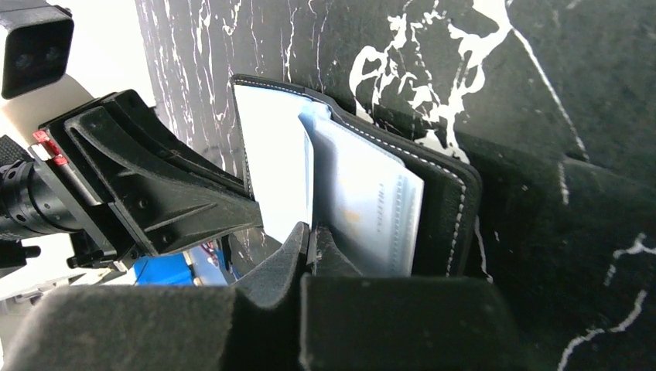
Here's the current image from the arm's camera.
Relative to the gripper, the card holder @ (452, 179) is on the right.
